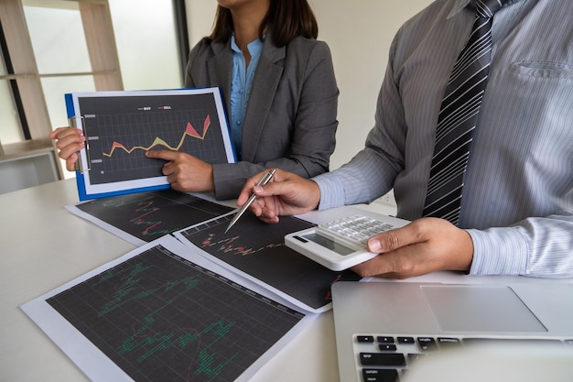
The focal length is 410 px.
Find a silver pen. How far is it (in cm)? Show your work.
Position in the image: (251, 198)
Opposite edges: (225, 233), (274, 169)
Size in pixels = √((274 - 225)² + (233 - 169)²) = 81 px
Real size ≈ 11.9 cm
Depth = focal length · real size / size in pixels = 410 · 11.9 / 81 = 60.2 cm
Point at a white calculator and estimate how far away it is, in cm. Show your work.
Position in the image: (341, 240)
Opposite edges: (289, 247), (409, 222)
Size in pixels = √((409 - 289)² + (247 - 222)²) = 123 px
Real size ≈ 14.1 cm
Depth = focal length · real size / size in pixels = 410 · 14.1 / 123 = 47.0 cm
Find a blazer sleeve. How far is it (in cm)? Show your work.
Position in the image: (292, 116)
Opposite edges: (235, 197), (330, 56)
Size in pixels = √((330 - 235)² + (197 - 56)²) = 170 px
Real size ≈ 36.0 cm
Depth = focal length · real size / size in pixels = 410 · 36.0 / 170 = 86.8 cm
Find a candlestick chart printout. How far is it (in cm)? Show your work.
Position in the image: (266, 256)
Opposite edges: (186, 228), (358, 279)
Size in pixels = √((358 - 186)² + (279 - 228)²) = 179 px
Real size ≈ 22.6 cm
Depth = focal length · real size / size in pixels = 410 · 22.6 / 179 = 51.8 cm
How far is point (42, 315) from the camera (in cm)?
43.9
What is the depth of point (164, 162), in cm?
75.4
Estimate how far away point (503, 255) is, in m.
0.464
